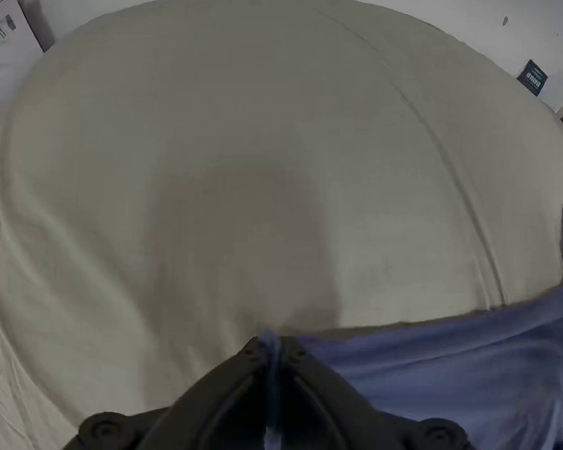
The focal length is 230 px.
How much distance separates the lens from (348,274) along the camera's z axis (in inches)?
5.18

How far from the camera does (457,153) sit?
0.604 feet

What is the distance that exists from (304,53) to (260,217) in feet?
0.714

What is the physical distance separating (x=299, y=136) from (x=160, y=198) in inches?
4.29

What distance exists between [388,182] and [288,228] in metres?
0.084

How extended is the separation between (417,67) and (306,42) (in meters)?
0.164

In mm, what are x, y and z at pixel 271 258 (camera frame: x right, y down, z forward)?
(-6, 19, 132)

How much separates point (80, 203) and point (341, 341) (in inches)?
8.17

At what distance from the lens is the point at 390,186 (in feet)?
0.518

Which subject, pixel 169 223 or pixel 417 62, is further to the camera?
pixel 417 62

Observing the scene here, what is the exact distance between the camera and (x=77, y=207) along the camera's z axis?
13.4cm

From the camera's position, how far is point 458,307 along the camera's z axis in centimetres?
12.8

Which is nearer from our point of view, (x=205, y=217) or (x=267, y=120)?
(x=205, y=217)

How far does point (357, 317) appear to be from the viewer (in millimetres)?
122

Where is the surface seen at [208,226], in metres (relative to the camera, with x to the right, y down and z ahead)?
(-0.044, 0.001, 0.136)

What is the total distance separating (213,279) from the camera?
12.4 centimetres

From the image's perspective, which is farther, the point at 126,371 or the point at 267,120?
the point at 267,120

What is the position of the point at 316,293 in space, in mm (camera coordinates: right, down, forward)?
(20, 38, 126)

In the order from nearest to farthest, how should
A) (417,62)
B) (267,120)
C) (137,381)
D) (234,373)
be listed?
(234,373), (137,381), (267,120), (417,62)

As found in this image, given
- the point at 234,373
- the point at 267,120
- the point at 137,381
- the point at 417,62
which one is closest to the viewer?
the point at 234,373

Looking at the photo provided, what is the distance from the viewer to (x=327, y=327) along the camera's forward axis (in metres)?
0.119

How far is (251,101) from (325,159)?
0.084 meters

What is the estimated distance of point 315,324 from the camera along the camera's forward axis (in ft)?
0.392
